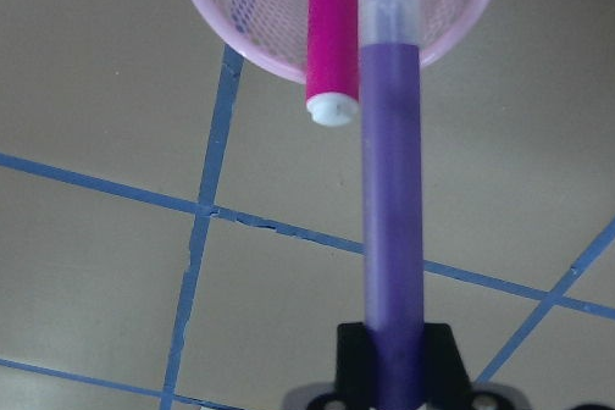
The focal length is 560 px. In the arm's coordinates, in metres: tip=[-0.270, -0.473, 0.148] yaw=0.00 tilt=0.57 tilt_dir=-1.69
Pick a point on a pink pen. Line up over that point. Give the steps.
Pink pen: at (331, 64)
Where the gripper would land: (393, 357)
Gap right in the image ≈ -0.020 m
Gap up in the image ≈ 0.069 m
Image right, in the arm's axes = (cos(yaw), sin(yaw)) = (cos(0.00), sin(0.00)) = (1.000, 0.000)
Image up, in the arm's axes = (-sin(yaw), cos(yaw)) = (0.000, 1.000)
Move = gap right × image right + gap up × image up = -0.020 × (1.000, 0.000) + 0.069 × (0.000, 1.000) = (-0.020, 0.069) m
Target = tip + move = (-0.270, -0.473) + (-0.020, 0.069) = (-0.290, -0.404) m
Length of the move = √((-0.020)² + 0.069²) = 0.072 m
Already lined up (within 0.02 m)? 0.072 ≥ 0.02, so no
